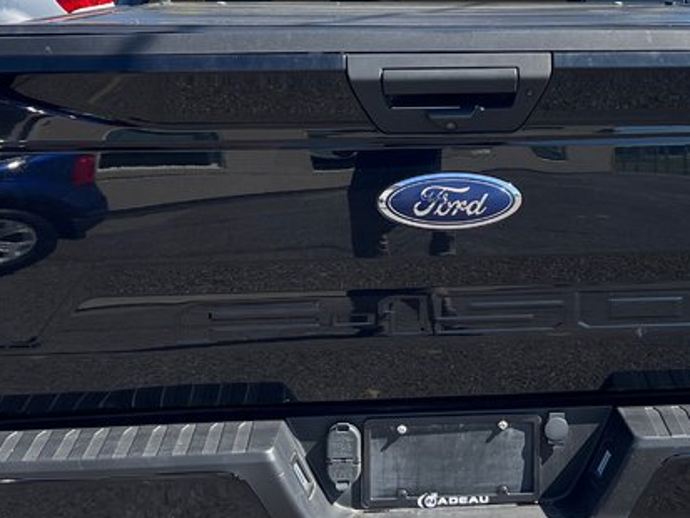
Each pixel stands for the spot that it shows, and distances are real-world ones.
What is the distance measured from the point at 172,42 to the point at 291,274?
0.49m

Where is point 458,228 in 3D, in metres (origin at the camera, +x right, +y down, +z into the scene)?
(0.22, -0.06, 2.23)

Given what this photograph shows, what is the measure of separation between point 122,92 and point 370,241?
1.77 feet

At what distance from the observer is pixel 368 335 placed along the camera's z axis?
2.31 meters

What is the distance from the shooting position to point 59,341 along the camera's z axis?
2.36m

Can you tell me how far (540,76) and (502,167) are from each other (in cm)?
19

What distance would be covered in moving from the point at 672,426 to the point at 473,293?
48cm

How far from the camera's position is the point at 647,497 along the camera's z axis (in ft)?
7.46

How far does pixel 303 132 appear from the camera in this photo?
2.21 m

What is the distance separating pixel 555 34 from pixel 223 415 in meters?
1.00

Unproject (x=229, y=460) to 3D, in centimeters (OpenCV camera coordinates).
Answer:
(-21, 37, 228)

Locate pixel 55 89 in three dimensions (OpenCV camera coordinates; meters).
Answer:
(-0.53, -0.32, 2.23)

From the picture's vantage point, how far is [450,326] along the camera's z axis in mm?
2308

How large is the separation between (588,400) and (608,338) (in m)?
0.15

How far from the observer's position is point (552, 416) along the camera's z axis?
236 centimetres

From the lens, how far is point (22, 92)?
7.35 ft

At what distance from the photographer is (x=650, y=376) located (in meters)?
2.34

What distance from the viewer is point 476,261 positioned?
225 cm
